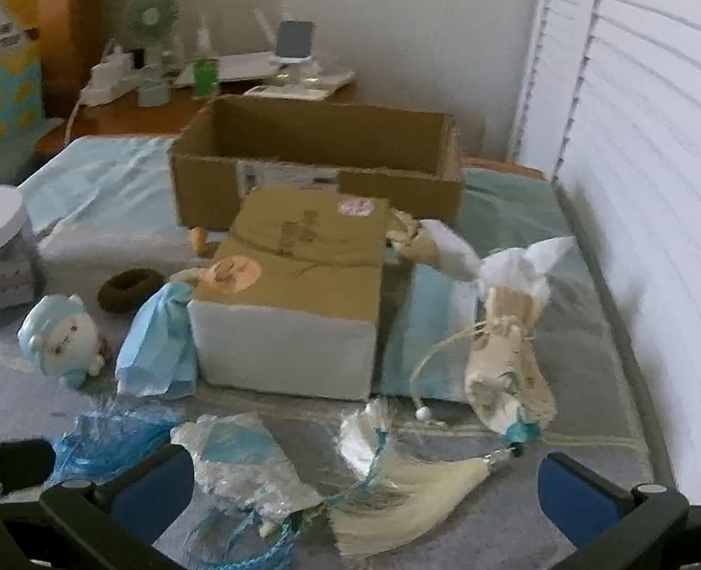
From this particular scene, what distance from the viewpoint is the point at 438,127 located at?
0.486m

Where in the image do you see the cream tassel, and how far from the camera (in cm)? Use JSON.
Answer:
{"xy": [407, 509], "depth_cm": 22.9}

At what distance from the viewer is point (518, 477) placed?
0.820 feet

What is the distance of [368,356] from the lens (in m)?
0.268

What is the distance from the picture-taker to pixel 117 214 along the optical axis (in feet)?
1.478

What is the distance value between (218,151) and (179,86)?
0.547 metres

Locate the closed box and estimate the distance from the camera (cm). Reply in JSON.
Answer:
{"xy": [300, 283], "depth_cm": 27.4}

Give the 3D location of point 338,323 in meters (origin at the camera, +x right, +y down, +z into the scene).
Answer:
(-0.006, 0.018, 0.258)

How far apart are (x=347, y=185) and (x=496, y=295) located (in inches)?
6.13

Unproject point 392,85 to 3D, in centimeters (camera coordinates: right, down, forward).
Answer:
(8.3, -41.2, 105.3)

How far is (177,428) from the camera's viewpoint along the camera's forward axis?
0.244 m

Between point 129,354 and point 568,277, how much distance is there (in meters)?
0.315

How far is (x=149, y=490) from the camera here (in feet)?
0.335

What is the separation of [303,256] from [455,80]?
87.2 centimetres

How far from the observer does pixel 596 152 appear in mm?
472

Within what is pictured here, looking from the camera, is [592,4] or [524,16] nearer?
[592,4]

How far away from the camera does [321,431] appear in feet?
0.895

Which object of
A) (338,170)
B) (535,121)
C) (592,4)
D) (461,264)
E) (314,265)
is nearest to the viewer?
(314,265)

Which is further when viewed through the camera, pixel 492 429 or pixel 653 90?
pixel 653 90
